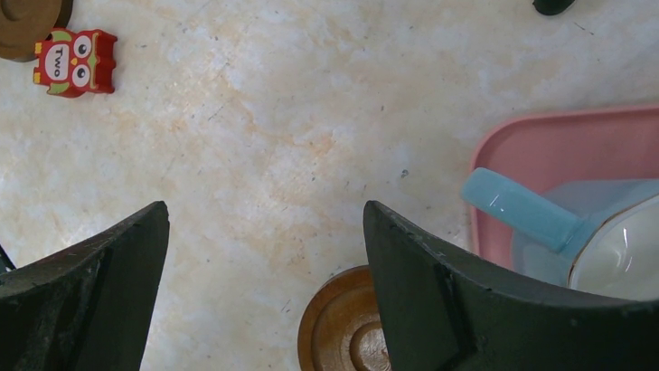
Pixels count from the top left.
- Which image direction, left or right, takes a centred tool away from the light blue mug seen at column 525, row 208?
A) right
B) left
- B
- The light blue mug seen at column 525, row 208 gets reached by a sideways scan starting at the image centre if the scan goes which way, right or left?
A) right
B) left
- A
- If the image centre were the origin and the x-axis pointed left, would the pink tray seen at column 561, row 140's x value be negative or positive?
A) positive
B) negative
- B
